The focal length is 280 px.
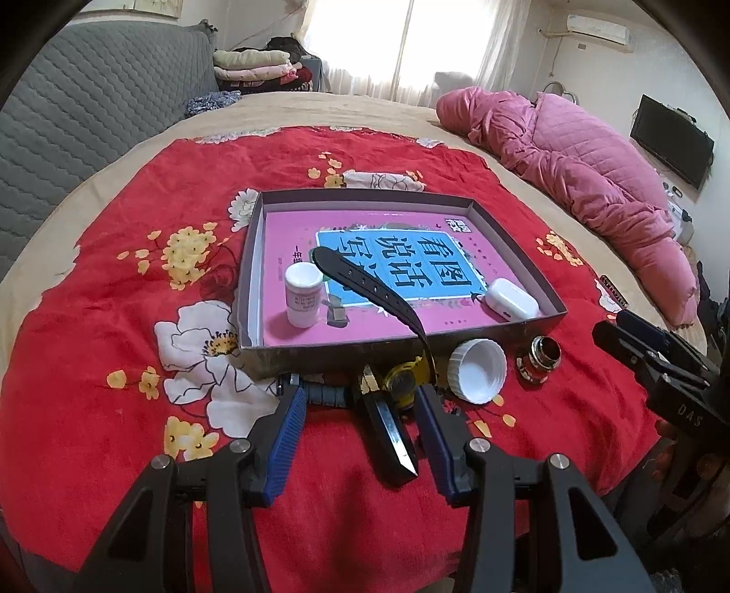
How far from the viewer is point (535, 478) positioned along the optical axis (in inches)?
2.43

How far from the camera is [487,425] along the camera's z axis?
0.185 metres

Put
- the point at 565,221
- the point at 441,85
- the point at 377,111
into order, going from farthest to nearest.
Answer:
the point at 441,85, the point at 377,111, the point at 565,221

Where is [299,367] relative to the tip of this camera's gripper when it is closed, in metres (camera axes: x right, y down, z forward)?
(-0.043, -0.001, 0.056)

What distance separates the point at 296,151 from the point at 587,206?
2.476 ft

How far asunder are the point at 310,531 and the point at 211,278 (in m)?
0.222

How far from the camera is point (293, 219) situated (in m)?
0.308

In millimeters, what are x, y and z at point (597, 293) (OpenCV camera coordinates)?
(381, -41, 334)

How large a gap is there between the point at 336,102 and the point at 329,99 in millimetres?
89

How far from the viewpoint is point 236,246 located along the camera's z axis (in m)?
0.258

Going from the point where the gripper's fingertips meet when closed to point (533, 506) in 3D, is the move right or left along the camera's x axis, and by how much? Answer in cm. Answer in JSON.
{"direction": "right", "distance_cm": 5.2}

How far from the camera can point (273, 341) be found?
0.661 ft

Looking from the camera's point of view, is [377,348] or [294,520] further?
[377,348]

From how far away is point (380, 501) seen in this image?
0.142 m

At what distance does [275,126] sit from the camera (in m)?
0.611

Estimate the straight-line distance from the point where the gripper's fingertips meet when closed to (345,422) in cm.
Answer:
5.7

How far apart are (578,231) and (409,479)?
716mm

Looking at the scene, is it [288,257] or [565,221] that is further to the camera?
[565,221]

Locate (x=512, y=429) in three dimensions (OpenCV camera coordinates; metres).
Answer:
(0.118, 0.087, 0.184)

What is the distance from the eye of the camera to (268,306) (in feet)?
0.726

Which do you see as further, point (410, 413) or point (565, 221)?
point (565, 221)

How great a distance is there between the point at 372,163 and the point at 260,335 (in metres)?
0.415

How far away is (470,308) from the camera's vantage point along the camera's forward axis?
0.839 ft

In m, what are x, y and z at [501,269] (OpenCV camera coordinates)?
(0.168, -0.059, 0.305)

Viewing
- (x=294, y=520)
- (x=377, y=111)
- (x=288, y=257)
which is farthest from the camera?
(x=377, y=111)

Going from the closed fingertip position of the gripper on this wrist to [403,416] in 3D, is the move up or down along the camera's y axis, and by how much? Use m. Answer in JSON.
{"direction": "down", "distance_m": 0.033}

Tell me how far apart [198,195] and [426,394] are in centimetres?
40.3
